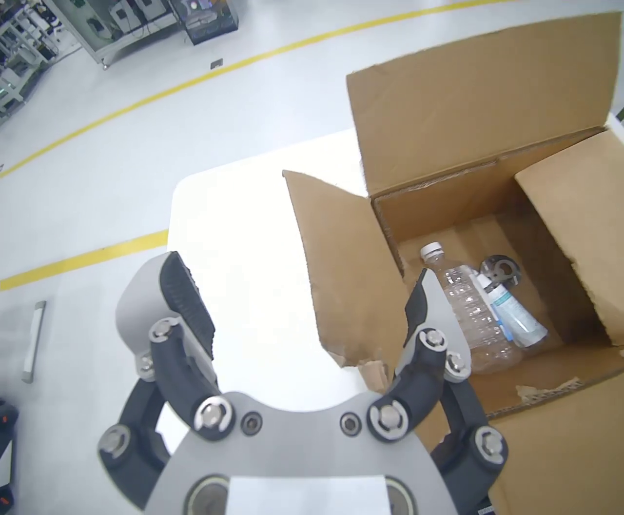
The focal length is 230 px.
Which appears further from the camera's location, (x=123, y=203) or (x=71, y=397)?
(x=123, y=203)

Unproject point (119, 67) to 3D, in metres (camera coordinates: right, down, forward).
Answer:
(-1.970, -2.064, 2.289)

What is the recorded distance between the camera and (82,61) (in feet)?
8.846

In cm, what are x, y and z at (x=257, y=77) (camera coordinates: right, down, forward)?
(-34.3, -136.6, 168.8)

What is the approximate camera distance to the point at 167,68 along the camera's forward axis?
2025 mm

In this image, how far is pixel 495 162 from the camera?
10.04 inches

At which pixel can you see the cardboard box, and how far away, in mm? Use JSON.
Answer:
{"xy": [478, 96], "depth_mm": 235}

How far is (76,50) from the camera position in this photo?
2.956 meters

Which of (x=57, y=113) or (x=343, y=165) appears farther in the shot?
(x=57, y=113)

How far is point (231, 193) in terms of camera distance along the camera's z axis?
1.726ft

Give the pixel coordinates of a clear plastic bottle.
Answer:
(462, 312)

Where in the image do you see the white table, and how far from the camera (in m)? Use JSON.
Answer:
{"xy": [253, 214], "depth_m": 0.493}

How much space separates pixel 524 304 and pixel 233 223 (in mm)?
530

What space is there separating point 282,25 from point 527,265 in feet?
8.616

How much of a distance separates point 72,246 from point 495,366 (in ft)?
7.044

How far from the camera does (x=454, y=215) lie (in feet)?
1.167

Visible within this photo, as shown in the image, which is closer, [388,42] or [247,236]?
[247,236]

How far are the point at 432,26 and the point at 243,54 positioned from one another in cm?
146.0

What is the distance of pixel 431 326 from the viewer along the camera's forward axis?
0.279ft

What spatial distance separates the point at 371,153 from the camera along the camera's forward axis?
257 mm

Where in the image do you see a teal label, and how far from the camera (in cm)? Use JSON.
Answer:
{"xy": [511, 312], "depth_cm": 30.2}
